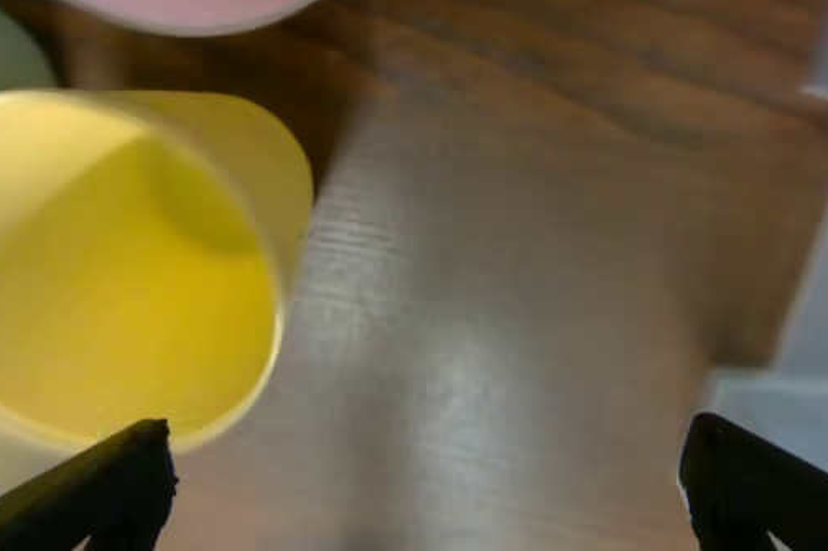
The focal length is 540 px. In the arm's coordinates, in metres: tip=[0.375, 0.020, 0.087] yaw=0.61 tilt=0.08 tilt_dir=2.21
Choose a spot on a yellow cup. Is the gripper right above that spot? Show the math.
Yellow cup: at (101, 212)
Spot straight below the gripper: (414, 250)
Gap right in the picture ≈ -0.086 m
Gap up in the picture ≈ 0.024 m
Picture right, in the arm's axes = (cos(yaw), sin(yaw)) = (cos(0.61), sin(0.61)) = (0.820, 0.573)
Picture up, in the arm's axes = (-sin(yaw), cos(yaw)) = (-0.573, 0.820)
Move = gap right × picture right + gap up × picture up = -0.086 × (0.820, 0.573) + 0.024 × (-0.573, 0.820) = (-0.084, -0.030) m
Target = tip + move = (0.375, 0.020) + (-0.084, -0.030) = (0.291, -0.010) m
Distance to move = √((-0.084)² + (-0.030)²) = 0.089 m
Lined up (within 0.02 m)? 0.089 ≥ 0.02, so no
